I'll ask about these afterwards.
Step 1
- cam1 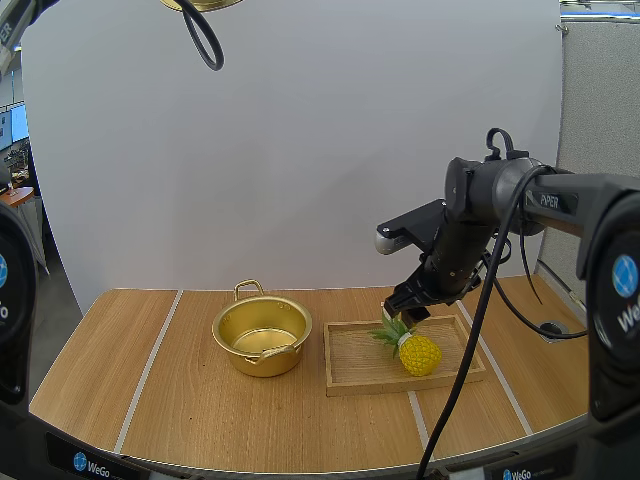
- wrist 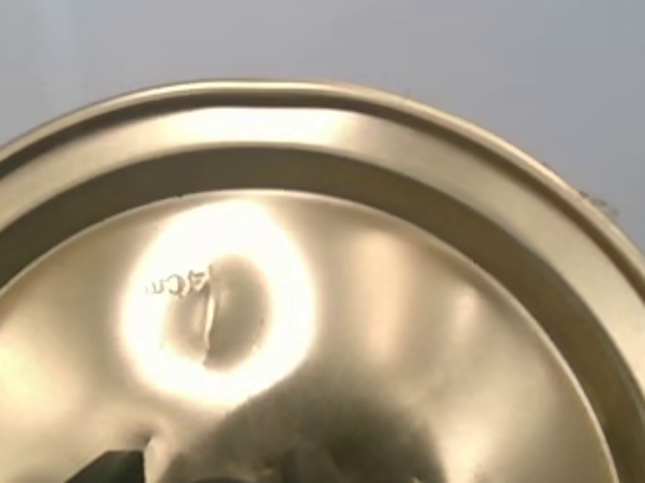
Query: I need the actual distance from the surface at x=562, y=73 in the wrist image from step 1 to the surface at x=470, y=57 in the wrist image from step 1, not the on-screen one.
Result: 1.9 inches
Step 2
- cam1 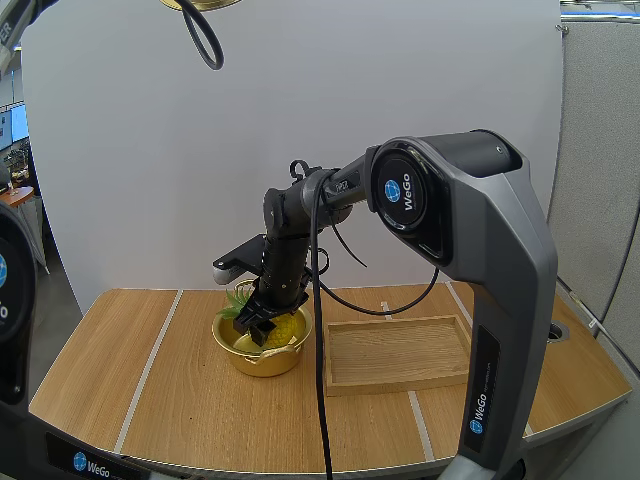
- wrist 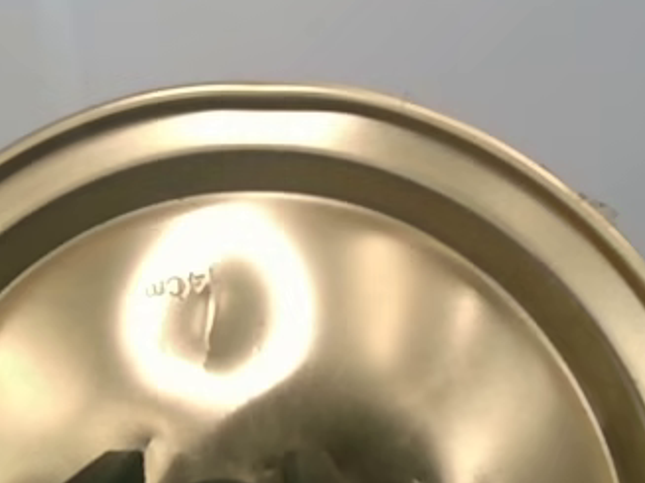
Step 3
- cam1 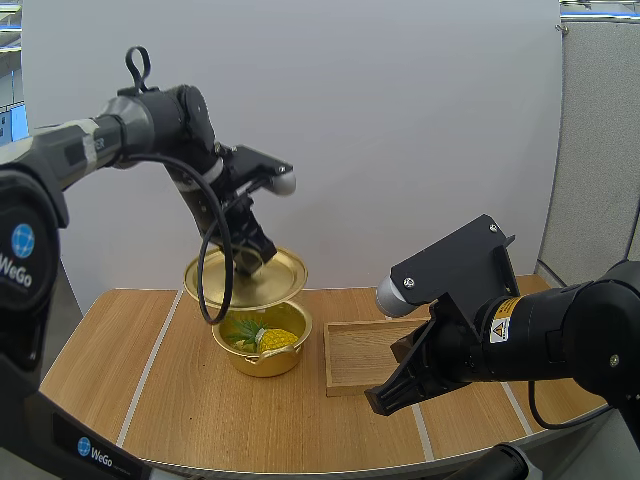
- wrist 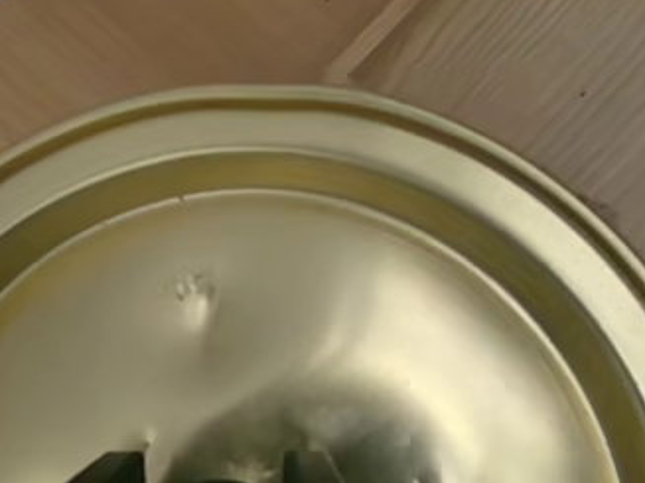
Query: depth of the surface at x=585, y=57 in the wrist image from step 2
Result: 16.2 inches
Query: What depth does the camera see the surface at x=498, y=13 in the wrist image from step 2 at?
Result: 16.7 inches
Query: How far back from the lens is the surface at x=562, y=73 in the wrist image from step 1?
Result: 16.0 inches
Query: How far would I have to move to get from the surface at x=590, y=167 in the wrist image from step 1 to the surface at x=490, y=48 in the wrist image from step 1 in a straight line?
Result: 3.3 inches
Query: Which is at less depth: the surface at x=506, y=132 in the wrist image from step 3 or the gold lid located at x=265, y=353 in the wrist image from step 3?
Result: the gold lid located at x=265, y=353 in the wrist image from step 3
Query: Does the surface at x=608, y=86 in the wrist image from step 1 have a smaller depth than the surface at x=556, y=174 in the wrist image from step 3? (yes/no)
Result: no
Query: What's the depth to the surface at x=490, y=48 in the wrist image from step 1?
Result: 16.4 inches
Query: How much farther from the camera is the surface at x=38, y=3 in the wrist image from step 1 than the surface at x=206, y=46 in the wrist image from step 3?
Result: 3.8 inches
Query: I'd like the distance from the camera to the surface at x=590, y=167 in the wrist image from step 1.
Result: 15.3 inches
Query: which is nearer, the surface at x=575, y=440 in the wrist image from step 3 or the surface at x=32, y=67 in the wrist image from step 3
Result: the surface at x=575, y=440 in the wrist image from step 3
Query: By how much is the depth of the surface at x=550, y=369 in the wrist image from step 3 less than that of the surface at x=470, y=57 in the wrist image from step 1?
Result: 10.8 inches
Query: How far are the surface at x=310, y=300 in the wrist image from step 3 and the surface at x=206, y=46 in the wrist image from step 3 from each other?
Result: 9.0 inches
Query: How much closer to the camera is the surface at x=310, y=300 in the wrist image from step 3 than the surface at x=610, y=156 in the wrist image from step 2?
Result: 9.6 inches
